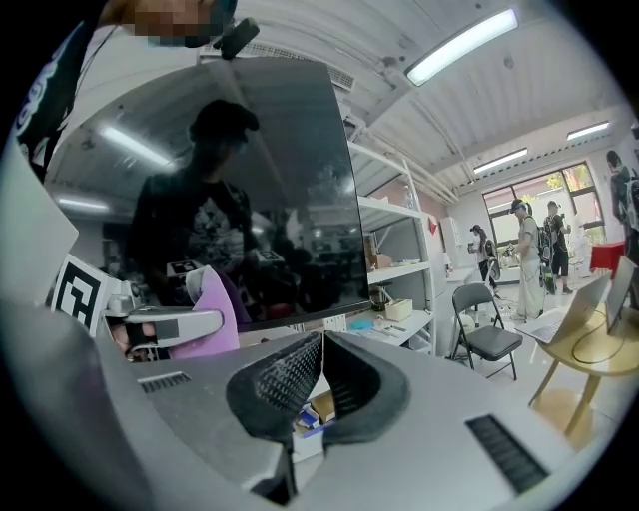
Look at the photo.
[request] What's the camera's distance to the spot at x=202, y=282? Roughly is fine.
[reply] 16cm
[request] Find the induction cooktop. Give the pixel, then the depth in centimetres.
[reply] Not in view
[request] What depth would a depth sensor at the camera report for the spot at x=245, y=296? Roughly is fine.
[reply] 19cm
